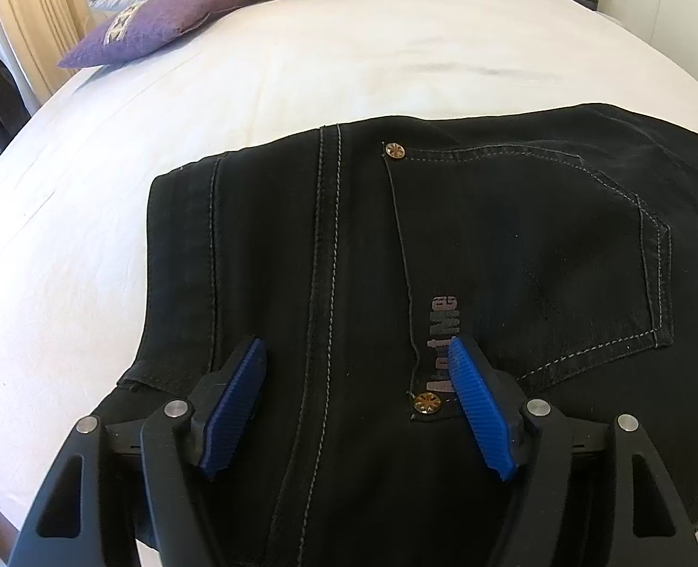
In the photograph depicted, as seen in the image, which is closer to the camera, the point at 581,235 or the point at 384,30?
the point at 581,235

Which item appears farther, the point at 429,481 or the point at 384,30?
the point at 384,30

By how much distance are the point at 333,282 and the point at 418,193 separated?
0.058 meters

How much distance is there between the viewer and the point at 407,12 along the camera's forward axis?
381 millimetres

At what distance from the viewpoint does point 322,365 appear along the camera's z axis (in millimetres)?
119

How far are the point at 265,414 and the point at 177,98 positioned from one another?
0.375 m

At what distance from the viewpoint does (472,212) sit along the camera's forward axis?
14.1 centimetres

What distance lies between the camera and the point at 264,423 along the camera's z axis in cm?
10.7

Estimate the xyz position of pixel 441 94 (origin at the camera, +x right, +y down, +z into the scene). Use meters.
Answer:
(0.077, -0.156, 0.238)

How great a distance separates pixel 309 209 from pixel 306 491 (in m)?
0.113

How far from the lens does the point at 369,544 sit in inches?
3.30

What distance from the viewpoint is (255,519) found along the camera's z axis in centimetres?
8.8

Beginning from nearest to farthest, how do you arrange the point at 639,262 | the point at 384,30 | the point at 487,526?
the point at 487,526 < the point at 639,262 < the point at 384,30

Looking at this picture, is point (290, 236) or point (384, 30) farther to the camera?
point (384, 30)

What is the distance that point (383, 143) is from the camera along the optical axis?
157 millimetres

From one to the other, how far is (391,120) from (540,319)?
0.122 m

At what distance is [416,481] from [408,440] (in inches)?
0.61

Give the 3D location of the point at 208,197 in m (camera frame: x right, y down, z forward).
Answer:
(-0.066, -0.039, 0.144)

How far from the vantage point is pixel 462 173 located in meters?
0.151

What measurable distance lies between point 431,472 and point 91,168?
0.402 metres

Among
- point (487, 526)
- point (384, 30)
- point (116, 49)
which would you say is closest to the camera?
point (487, 526)

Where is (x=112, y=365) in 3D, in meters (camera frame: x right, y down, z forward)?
(-0.138, 0.050, 0.156)

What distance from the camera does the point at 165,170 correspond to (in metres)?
0.237
